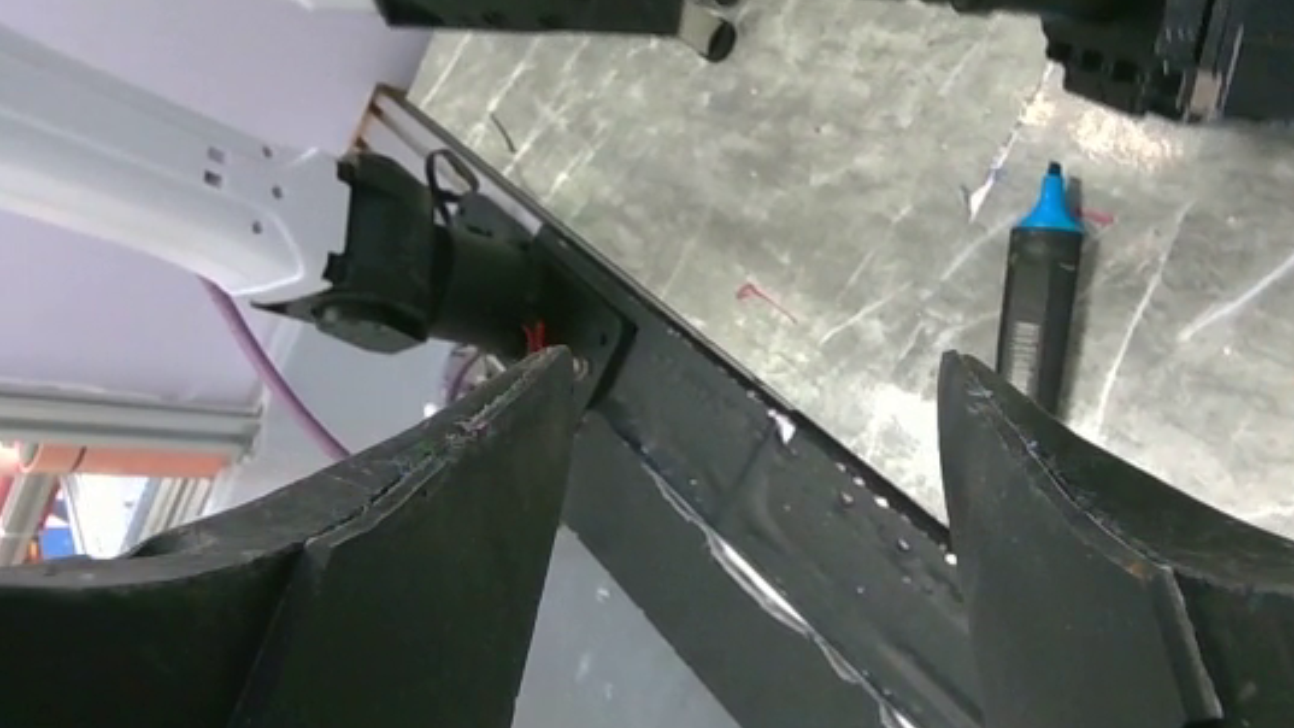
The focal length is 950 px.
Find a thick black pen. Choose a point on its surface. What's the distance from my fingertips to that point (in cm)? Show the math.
Where the fingertips would meet: at (750, 378), depth ≈ 14.9 cm
Thick black pen: at (1047, 239), depth ≈ 34.2 cm
Ahead = object depth - fingertip depth = 34.2 - 14.9 = 19.3 cm
Right of the fingertips ≈ 10.0 cm
Down from the fingertips ≈ -2.6 cm
Straight-line distance = sqrt(ahead^2 + right^2 + down^2) = sqrt(19.3^2 + 10.0^2 + (-2.6)^2) = 21.9 cm
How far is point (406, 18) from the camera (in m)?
0.225
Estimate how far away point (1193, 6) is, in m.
0.227
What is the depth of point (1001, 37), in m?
0.393
